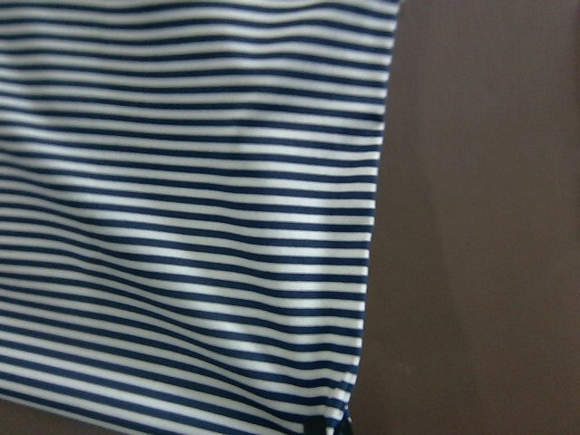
What distance separates the point at (403, 104) from the camera? Use millimeters. Reply in plain English. -> Estimated at 177 mm.
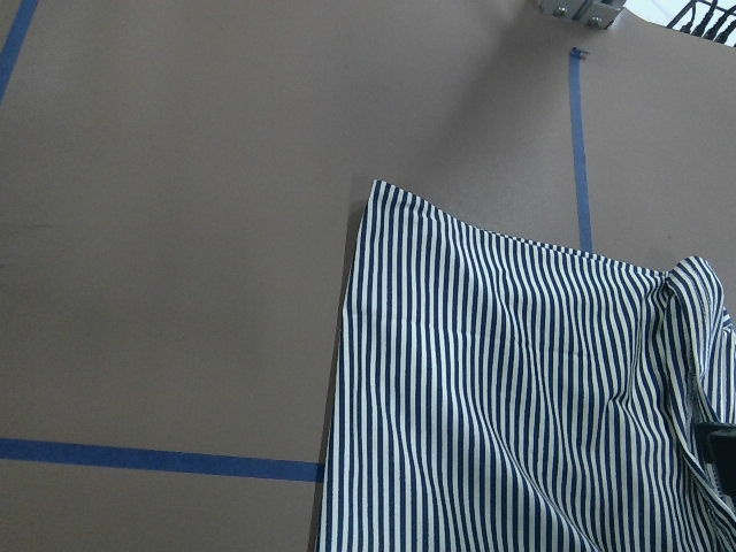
What distance separates the point at (607, 167) from the camera? Use millimeters. Reply in plain English. -> Estimated at 414 mm.
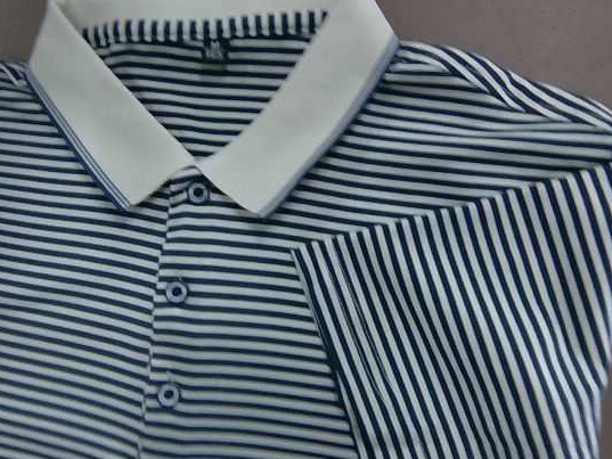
What distance separates the point at (190, 19) from the camera? Use millimeters. Reply in plain English. -> Estimated at 270 mm.
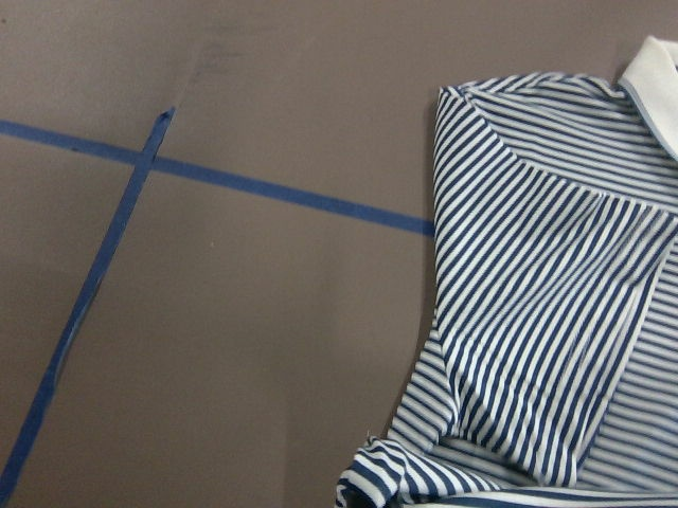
What distance separates the point at (601, 234) from the camera? Use millimeters. Reply in plain English. -> Estimated at 297 mm.
